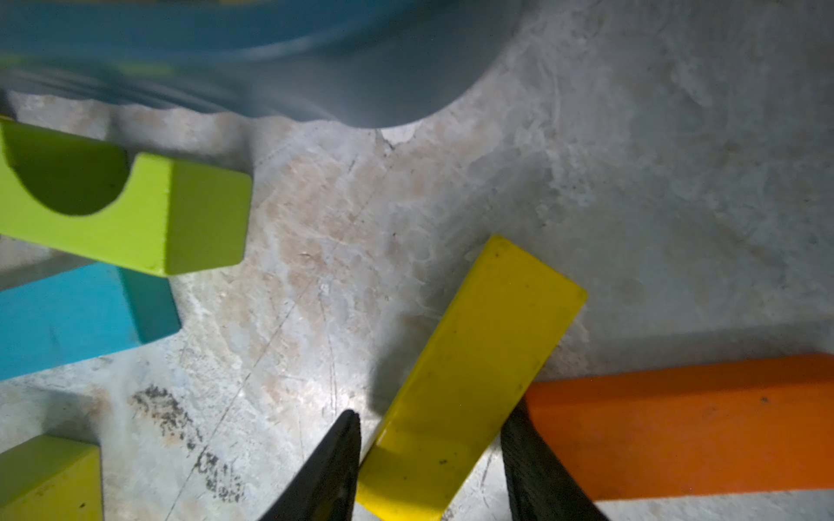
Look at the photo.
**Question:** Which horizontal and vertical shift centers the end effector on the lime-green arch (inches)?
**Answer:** left by 3.1 inches / up by 2.5 inches

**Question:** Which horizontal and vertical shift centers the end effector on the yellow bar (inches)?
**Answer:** right by 0.6 inches / up by 1.0 inches

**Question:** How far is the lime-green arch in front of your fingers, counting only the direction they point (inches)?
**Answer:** 0.4 inches

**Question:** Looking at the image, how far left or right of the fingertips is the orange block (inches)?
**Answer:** right by 2.8 inches

